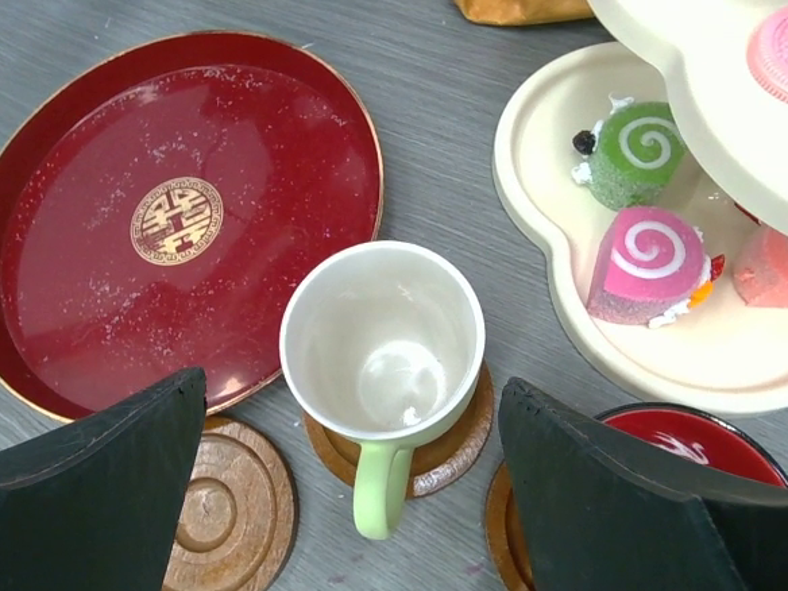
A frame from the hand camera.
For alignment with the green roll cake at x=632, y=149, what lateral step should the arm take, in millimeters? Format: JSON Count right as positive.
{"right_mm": 156}
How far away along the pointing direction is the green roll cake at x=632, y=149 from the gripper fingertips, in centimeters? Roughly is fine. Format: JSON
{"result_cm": 18}
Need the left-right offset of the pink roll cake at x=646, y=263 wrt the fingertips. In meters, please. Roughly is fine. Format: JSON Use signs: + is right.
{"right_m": 0.15}
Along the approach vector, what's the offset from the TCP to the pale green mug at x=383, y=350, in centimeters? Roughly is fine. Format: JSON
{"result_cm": 10}
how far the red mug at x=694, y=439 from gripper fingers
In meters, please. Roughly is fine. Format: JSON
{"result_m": 0.15}
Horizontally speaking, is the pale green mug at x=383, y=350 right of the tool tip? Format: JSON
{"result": true}
